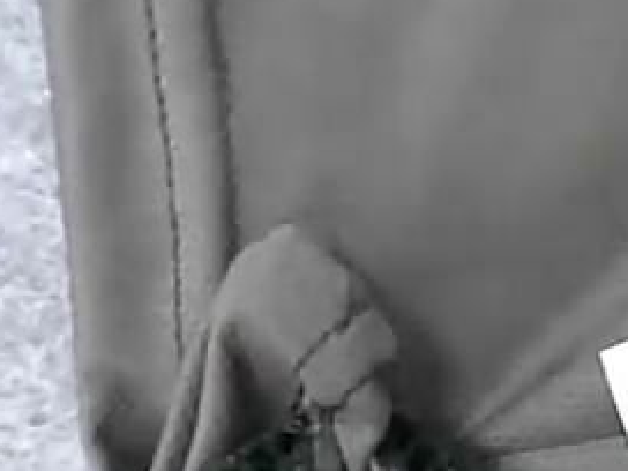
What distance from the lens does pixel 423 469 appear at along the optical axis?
11.5cm

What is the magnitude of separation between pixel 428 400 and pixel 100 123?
0.162 feet

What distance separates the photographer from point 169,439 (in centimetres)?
12.5

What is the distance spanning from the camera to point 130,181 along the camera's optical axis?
0.122 m

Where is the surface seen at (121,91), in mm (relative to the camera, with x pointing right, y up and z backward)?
(-21, 16, -121)

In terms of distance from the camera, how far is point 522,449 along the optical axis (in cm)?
12.1

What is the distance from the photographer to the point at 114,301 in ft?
0.410

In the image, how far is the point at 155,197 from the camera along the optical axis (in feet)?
0.402

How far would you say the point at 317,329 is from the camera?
0.387 ft

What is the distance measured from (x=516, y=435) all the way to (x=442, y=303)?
0.058ft

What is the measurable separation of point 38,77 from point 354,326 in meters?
0.047

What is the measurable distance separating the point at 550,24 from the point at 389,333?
0.129 ft

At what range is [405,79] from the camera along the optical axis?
0.388ft

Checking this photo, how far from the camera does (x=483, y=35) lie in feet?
0.382

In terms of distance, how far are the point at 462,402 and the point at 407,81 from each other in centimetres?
3.8

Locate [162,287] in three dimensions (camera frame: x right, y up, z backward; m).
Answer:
(-0.018, -0.006, -0.124)

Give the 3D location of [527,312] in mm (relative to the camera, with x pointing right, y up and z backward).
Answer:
(25, -9, -121)
